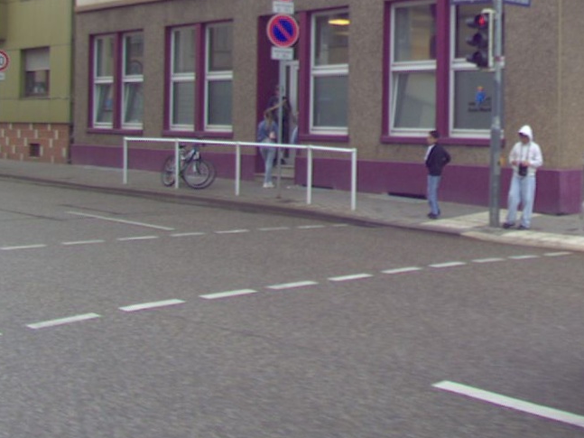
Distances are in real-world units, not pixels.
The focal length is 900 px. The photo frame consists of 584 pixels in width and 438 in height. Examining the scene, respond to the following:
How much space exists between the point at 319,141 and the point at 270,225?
491cm

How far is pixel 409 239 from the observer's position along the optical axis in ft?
41.4

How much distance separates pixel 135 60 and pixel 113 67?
2943 mm

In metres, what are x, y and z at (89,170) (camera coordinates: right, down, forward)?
(-5.37, -1.34, 26.08)

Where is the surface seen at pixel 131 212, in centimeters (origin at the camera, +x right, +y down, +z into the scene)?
(-262, -14, 1599)

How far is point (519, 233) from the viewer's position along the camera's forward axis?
42.3 ft

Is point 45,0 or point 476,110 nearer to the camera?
point 476,110

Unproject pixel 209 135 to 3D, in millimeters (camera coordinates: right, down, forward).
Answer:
(-1886, -1924, 22020)

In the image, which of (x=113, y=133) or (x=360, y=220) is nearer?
(x=360, y=220)

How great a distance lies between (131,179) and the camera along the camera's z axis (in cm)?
2302

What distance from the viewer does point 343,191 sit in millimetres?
18251

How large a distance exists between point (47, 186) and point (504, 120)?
12.0 meters

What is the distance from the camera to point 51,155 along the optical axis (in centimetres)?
2872

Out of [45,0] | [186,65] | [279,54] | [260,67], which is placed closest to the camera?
[279,54]

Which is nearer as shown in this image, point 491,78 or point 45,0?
point 491,78

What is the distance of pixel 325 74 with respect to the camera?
18.9 meters

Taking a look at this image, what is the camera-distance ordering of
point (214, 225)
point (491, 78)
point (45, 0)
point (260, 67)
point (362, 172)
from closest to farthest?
1. point (214, 225)
2. point (491, 78)
3. point (362, 172)
4. point (260, 67)
5. point (45, 0)

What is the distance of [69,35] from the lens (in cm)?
2741

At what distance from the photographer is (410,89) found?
17317mm

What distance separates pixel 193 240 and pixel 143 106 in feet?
60.2

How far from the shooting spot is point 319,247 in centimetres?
1146

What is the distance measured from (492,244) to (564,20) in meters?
4.14

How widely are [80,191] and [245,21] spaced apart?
5206 millimetres
